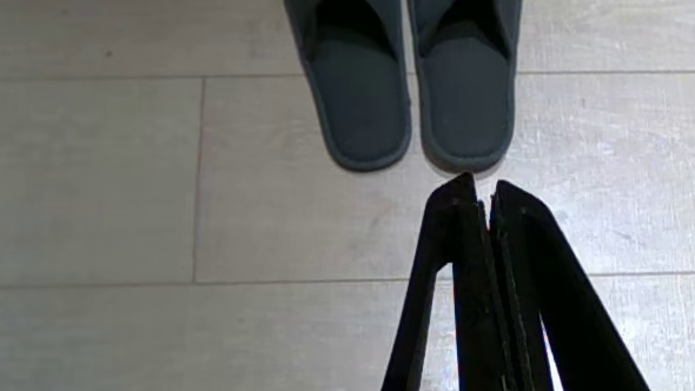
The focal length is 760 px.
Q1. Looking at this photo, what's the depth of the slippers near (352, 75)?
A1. 70.5 cm or so.

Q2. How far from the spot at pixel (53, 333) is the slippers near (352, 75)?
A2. About 34.1 cm apart.

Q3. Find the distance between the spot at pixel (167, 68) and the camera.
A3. 73.2 cm.

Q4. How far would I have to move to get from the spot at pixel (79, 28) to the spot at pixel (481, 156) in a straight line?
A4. I get 39.7 cm.

